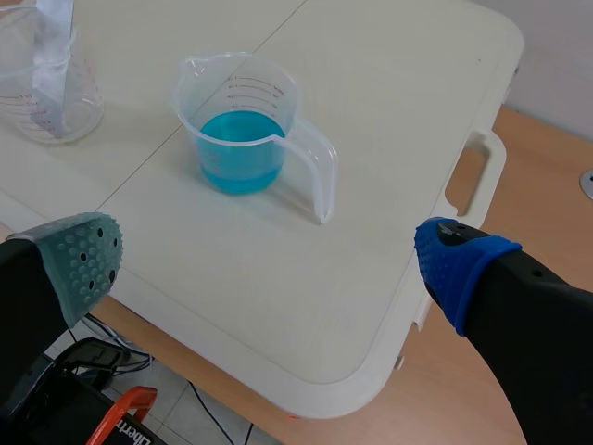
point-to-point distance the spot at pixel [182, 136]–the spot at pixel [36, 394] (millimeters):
335
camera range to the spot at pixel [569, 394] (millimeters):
64
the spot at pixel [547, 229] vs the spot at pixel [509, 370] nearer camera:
spot at pixel [509, 370]
